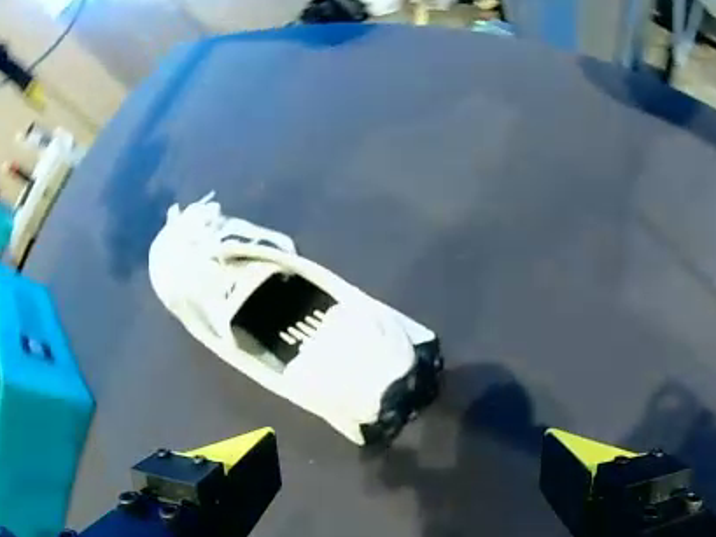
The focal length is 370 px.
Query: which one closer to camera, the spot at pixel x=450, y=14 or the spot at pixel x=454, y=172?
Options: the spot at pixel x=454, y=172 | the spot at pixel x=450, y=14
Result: the spot at pixel x=454, y=172
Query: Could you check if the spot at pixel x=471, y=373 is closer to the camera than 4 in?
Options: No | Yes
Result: No
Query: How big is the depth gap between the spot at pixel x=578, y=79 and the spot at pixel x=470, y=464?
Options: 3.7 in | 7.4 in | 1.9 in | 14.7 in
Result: 3.7 in
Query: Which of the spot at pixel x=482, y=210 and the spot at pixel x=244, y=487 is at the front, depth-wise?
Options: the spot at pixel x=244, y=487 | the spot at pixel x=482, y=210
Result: the spot at pixel x=244, y=487
